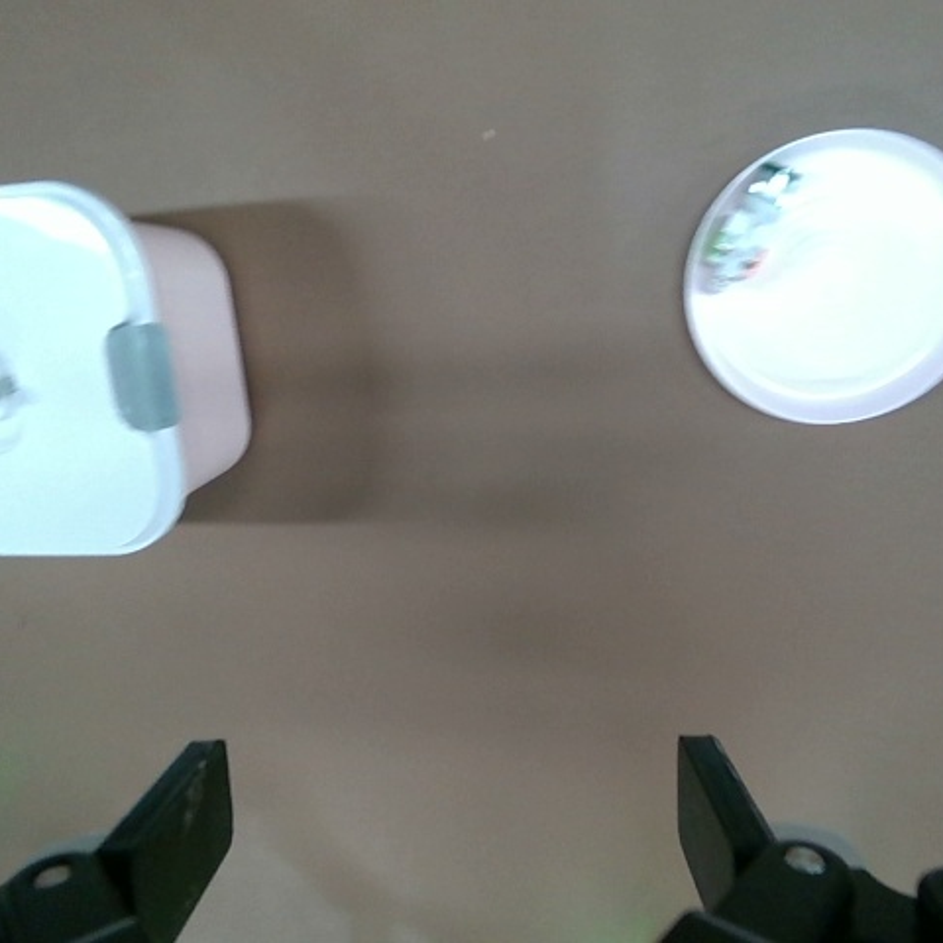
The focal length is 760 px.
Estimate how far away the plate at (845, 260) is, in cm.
48.3
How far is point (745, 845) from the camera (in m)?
0.113
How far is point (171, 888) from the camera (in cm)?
12.3
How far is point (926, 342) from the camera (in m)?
0.494
